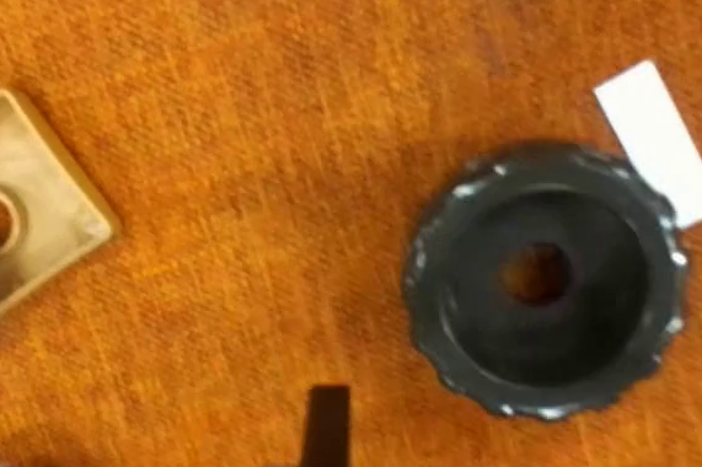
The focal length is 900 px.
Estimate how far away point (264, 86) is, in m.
0.21
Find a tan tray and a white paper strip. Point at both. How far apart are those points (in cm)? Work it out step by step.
Tan tray: pixel (41, 167), depth ≈ 22.2 cm
White paper strip: pixel (658, 143), depth ≈ 20.8 cm
Difference across the image ≈ 14.8 cm
Depth difference = 22.2 − 20.8 = 1.4 cm
Distance = √(difference across the image² + depth difference²) = √(14.8² + 1.4²) = 14.9 cm
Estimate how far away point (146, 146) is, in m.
0.22
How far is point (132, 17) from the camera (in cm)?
21.4
